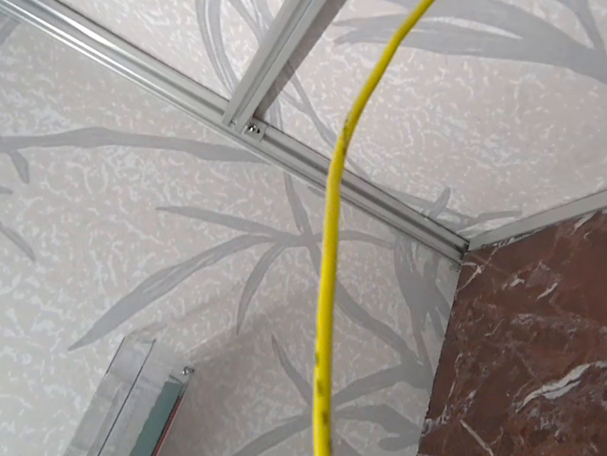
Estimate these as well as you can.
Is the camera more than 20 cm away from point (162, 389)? yes
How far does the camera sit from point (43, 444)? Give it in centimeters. Around 62.1 cm.
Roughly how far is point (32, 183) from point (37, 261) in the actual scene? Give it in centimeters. Looks like 8.9 cm.
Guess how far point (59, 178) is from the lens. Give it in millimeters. Its depth is about 684 mm.
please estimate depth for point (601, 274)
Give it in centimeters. Depth: 54.1 cm.
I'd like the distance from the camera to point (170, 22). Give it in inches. The camera is 25.6 in from point (170, 22).
